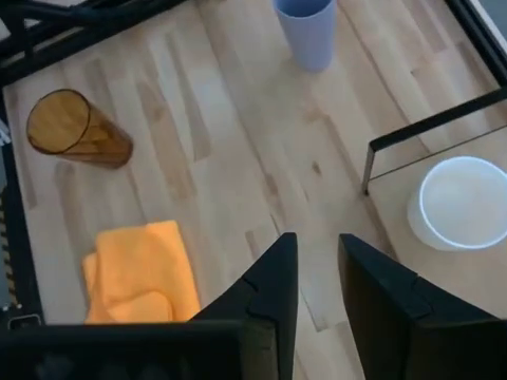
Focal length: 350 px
Looking from the camera, should the label 'the divider at (459, 111) is on the right of the tumbler at (305, 30)' be rejected? no
To drag the divider at (459, 111) away from the centre of the photo, which way should it be pulled, right or left? right
For a narrow frame that holds only half the photo, right or left, which half should go in so the part of the cloth at (143, 271) is included? left
In a Cartesian frame with y pointing up over the image, would subtracting the y of the divider at (459, 111) from the y of the white mug at (468, 203) give a positive or negative number? negative
Would it be wrong to say the part of the cloth at (143, 271) is in the right half of the picture? yes
Would the white mug at (468, 203) be on the left or right hand side of a person facing the camera head-on? left
